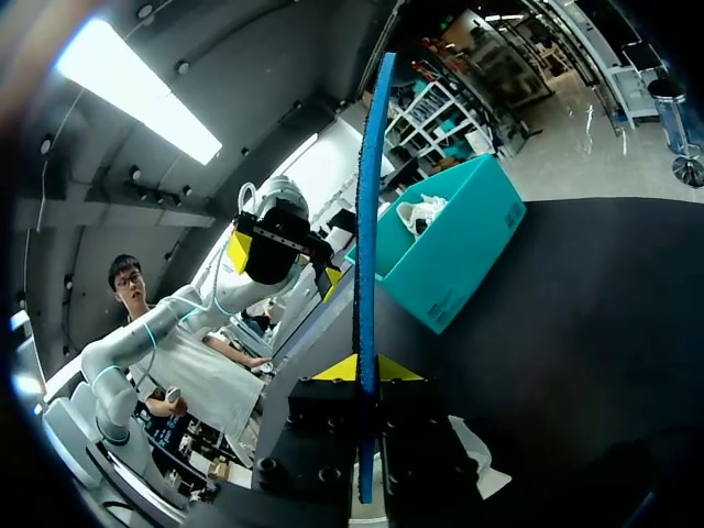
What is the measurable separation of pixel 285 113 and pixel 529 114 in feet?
15.589

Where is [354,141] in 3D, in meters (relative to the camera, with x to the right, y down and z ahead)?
(-0.311, -2.735, 4.341)

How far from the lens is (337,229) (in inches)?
76.88

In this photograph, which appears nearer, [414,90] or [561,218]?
[561,218]

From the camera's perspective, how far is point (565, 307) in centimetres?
19.8

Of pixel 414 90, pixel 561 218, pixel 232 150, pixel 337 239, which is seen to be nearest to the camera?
pixel 561 218

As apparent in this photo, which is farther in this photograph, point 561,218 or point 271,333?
point 271,333

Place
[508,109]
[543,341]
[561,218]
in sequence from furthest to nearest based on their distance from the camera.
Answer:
[508,109], [561,218], [543,341]

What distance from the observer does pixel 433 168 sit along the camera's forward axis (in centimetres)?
360.3

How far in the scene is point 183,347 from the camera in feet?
2.390

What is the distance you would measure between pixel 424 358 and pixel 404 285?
0.128m

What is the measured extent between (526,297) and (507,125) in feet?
10.448

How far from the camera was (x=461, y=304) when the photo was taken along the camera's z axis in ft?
1.160

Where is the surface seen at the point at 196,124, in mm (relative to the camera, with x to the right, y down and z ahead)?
(-1449, -1222, 1227)

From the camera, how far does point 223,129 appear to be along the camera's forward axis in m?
2.642

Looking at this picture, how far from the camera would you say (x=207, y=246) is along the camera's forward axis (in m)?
4.062

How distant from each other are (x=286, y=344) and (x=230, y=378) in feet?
1.341

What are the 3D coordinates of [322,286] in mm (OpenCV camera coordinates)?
(-49, 17, 241)

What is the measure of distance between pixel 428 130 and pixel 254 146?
11.406ft

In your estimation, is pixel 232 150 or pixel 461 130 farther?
pixel 232 150

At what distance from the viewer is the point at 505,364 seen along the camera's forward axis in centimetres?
22.4

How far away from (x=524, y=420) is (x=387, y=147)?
504.4cm

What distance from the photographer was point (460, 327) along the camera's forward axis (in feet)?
1.089
